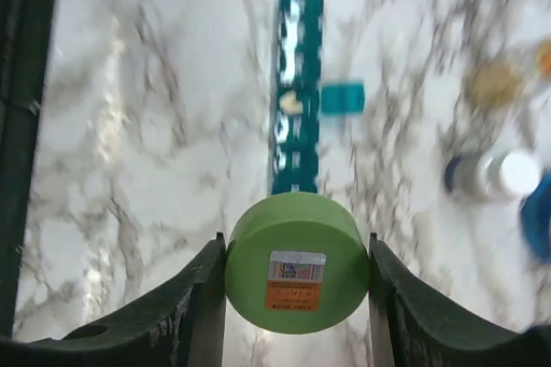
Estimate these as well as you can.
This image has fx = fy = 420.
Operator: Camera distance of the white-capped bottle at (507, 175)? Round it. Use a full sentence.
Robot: From the lens, the white-capped bottle at (507, 175) is about 14 in away.
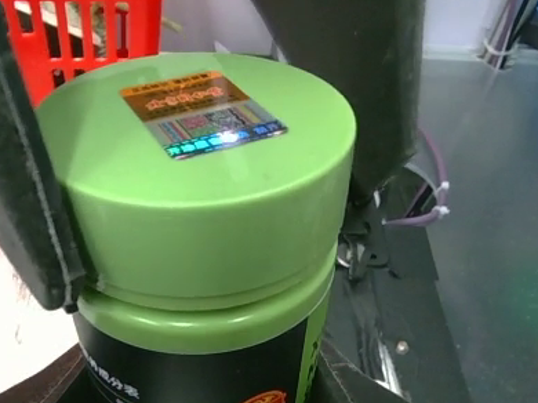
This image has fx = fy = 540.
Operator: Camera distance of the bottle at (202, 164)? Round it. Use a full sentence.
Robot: From the lens, the bottle at (202, 164) is about 3 in away.
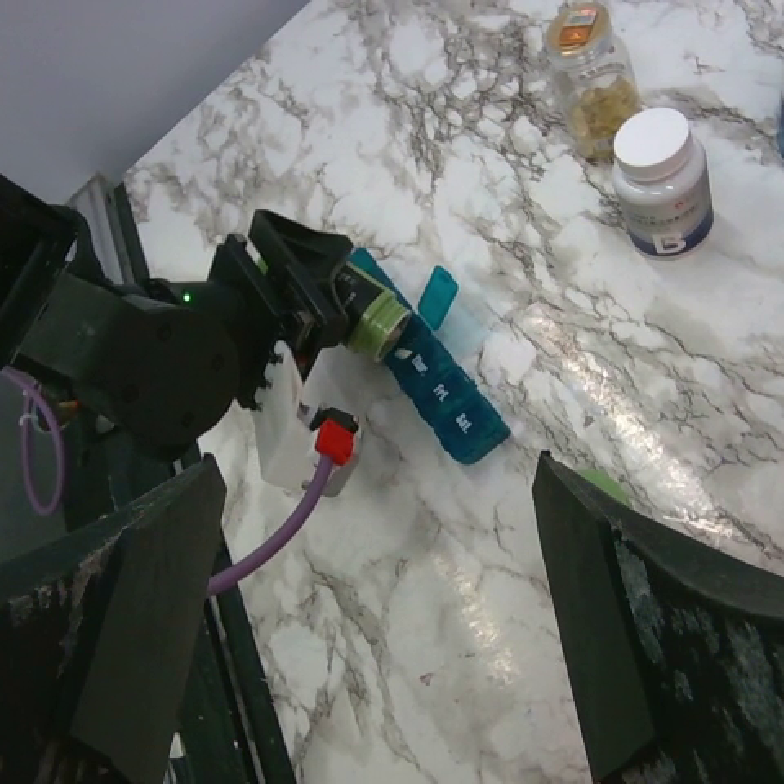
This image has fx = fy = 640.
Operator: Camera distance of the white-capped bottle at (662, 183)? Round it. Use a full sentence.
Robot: From the lens, the white-capped bottle at (662, 183) is about 14 in away.
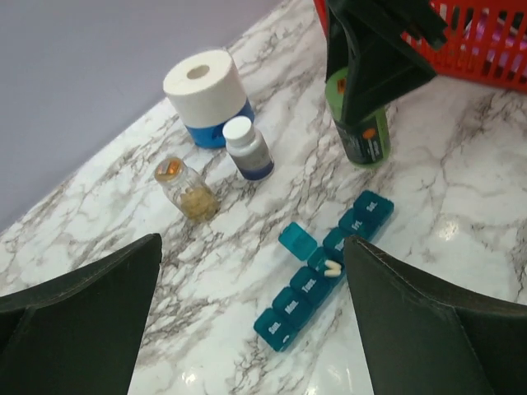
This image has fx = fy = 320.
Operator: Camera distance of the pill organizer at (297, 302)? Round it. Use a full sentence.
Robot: From the lens, the pill organizer at (297, 302) is about 13 in away.
